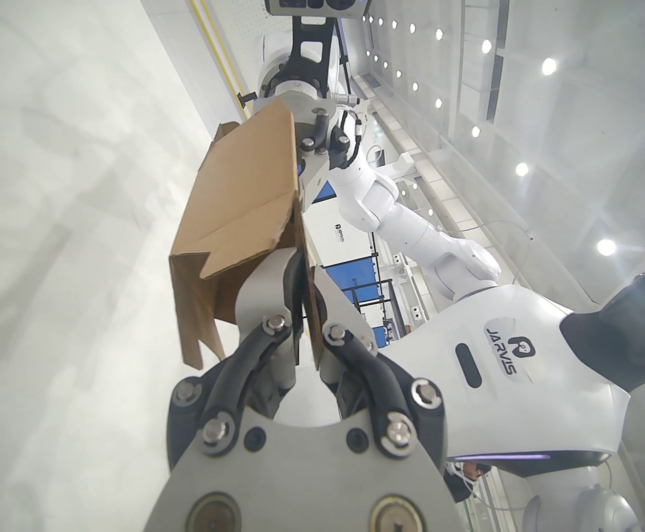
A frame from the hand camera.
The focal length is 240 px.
What distance separates the spot at (x=507, y=490) from the camera, in m?
Answer:
Somewhere near 3.74 metres.
Does the carton located at (x=237, y=192) or the spot at (x=550, y=224) sit farther from the camera?
Answer:
That would be the spot at (x=550, y=224).
quick q: the spot at (x=408, y=451) under 0.023 metres from the cam? Write 1 for yes and 0 for no.
Answer:
0
